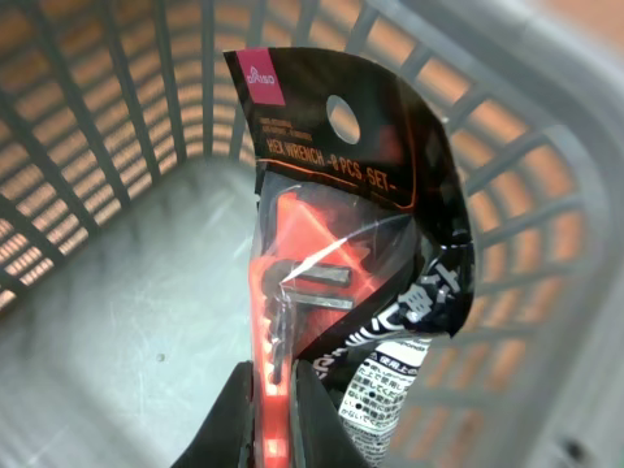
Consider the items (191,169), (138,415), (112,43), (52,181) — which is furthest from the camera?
(191,169)

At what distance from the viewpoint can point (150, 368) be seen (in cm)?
33.0

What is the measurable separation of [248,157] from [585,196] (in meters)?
0.28

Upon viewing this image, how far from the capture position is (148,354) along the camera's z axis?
334 mm

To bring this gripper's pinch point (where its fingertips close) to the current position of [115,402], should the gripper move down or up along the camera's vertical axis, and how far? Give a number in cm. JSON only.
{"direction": "down", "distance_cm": 9.8}

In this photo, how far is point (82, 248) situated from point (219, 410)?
32.1cm

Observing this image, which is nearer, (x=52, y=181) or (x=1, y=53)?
(x=1, y=53)

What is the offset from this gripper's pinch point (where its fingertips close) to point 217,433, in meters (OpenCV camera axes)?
(-0.005, -0.004, -0.032)

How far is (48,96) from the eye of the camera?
217 millimetres

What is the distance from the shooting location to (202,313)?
355 millimetres

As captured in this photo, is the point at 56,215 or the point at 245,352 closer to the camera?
the point at 56,215

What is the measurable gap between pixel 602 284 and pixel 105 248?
1.113 feet

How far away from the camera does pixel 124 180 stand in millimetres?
323

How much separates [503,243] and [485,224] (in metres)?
0.02

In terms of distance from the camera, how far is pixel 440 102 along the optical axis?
23.2 cm

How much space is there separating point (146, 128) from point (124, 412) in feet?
0.72

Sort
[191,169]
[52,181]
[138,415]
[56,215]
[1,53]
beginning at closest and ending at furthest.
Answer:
[1,53] → [52,181] → [56,215] → [138,415] → [191,169]

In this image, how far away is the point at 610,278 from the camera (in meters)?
0.18

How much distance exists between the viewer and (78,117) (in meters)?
0.24

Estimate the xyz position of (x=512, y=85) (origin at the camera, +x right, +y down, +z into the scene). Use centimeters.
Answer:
(9.2, -6.9, 20.2)

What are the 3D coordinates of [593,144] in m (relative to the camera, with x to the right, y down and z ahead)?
(0.121, -0.039, 0.192)

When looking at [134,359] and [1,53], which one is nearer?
[1,53]

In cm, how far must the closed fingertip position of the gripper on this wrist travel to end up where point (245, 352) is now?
27.1

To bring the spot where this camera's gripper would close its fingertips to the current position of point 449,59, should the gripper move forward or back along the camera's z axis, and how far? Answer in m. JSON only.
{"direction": "forward", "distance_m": 0.115}

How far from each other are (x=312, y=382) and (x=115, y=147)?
10.51 inches

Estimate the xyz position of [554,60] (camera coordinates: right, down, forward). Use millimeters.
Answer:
(102, -74, 187)

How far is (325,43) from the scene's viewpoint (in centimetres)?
24.1
